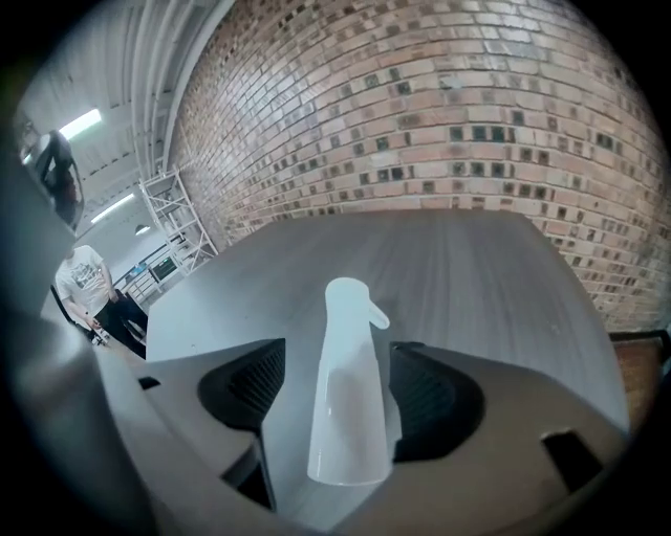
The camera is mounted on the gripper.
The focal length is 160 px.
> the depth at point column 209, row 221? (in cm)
approximately 190.1 cm
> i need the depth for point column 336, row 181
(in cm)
approximately 69.2 cm
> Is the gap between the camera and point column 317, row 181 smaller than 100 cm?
yes
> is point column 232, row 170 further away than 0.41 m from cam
yes
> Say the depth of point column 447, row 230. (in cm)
approximately 33.8 cm
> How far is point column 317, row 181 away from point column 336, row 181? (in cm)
approximately 11.1 cm
